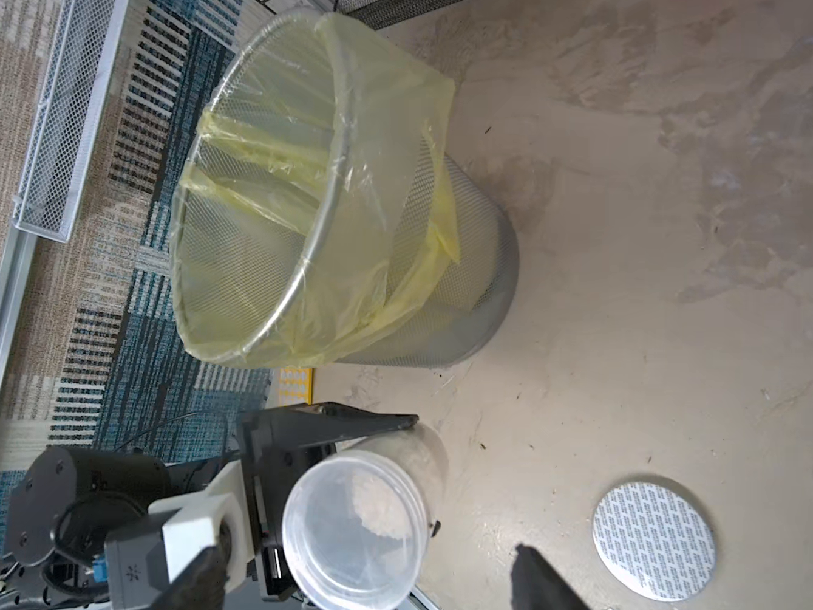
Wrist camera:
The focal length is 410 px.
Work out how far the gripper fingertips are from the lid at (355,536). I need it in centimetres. Right now, the lid at (355,536) is 6.2 cm from the gripper tips.
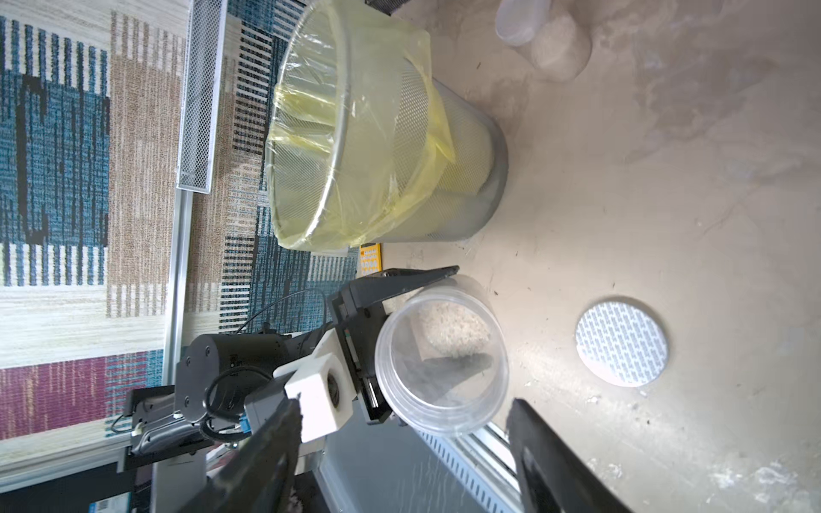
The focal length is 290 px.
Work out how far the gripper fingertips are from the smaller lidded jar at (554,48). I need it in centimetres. Right now, the smaller lidded jar at (554,48) is 38.8 cm from the gripper tips.
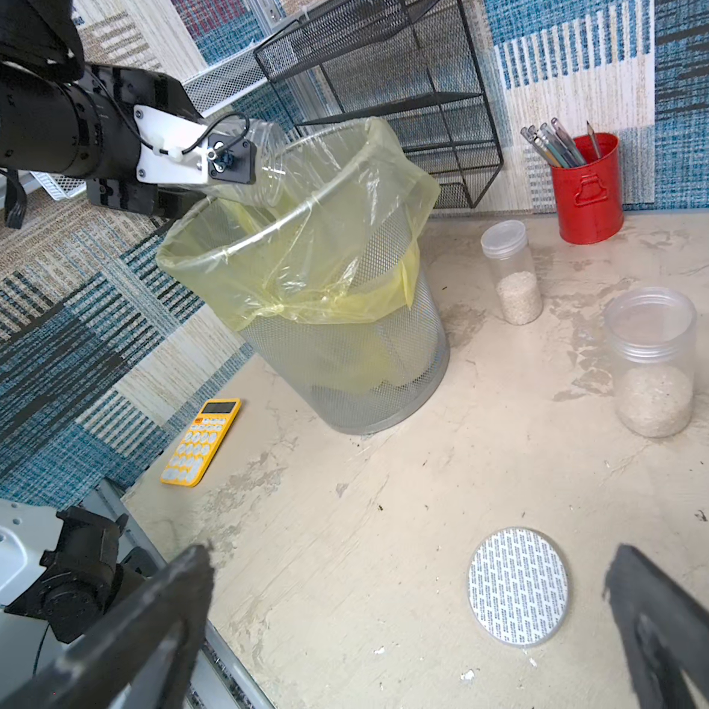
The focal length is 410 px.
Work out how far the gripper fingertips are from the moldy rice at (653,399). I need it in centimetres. Right now, the moldy rice at (653,399) is 32.5 cm from the gripper tips.
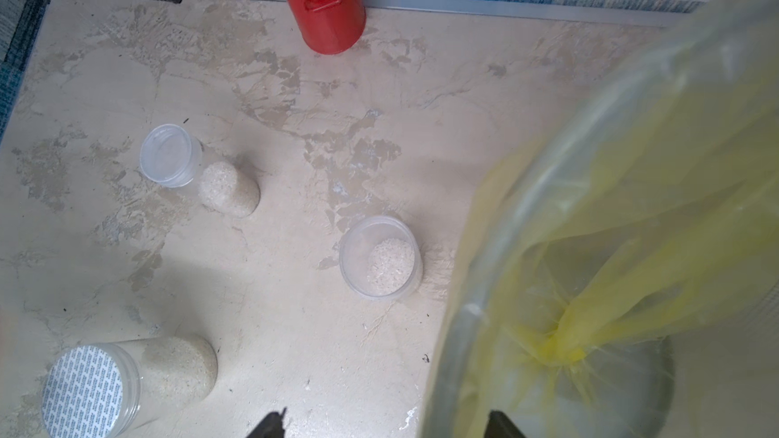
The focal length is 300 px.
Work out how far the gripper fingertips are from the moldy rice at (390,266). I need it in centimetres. Right now, the moldy rice at (390,266) is 15.8 cm from the gripper tips.
